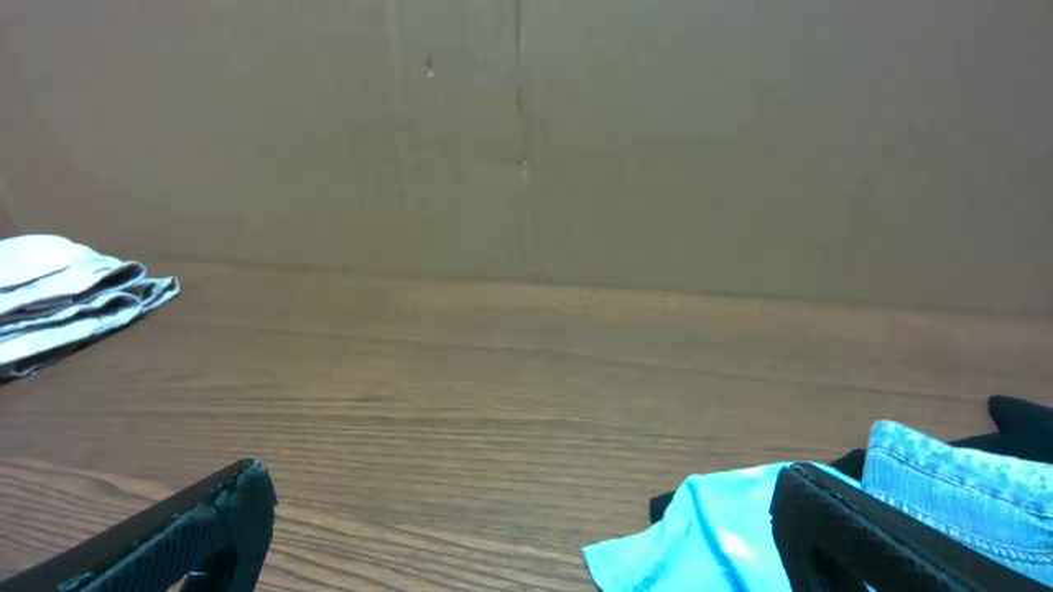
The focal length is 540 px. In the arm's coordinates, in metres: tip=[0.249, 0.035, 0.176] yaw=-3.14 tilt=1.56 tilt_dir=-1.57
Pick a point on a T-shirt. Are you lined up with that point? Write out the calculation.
T-shirt: at (726, 525)
Going straight down, the gripper lands: below the image
Error right in the image ~ 0.105 m
Error up in the image ~ 0.134 m
Image right, in the arm's axes = (cos(yaw), sin(yaw)) = (cos(-3.14), sin(-3.14)) = (-1.000, -0.002)
Image up, in the arm's axes = (-sin(yaw), cos(yaw)) = (0.002, -1.000)
Move = error right * image right + error up * image up = 0.105 * (-1.000, -0.002) + 0.134 * (0.002, -1.000) = (-0.105, -0.134) m
Goal = tip + move = (0.249, 0.035) + (-0.105, -0.134) = (0.144, -0.099) m
Length of the move = sqrt((-0.105)**2 + (-0.134)**2) = 0.170 m
Lined up (within 0.02 m)? 0.170 >= 0.02, so no
